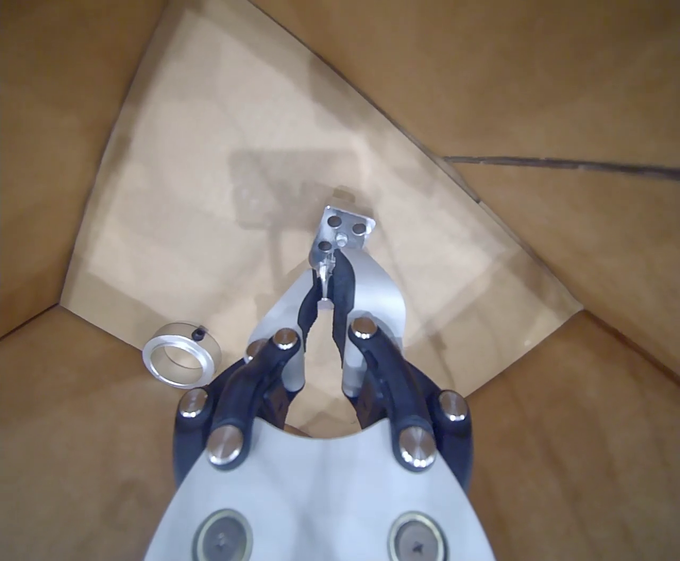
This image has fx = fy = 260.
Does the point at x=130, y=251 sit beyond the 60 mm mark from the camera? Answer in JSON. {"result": true}
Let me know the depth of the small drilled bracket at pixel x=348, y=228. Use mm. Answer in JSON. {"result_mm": 129}
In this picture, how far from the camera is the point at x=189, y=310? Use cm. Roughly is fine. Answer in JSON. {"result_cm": 17}
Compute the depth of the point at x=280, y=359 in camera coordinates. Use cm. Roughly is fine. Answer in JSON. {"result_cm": 8}
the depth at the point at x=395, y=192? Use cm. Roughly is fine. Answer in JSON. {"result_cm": 13}
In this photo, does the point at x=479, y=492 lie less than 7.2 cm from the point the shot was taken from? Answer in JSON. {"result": false}
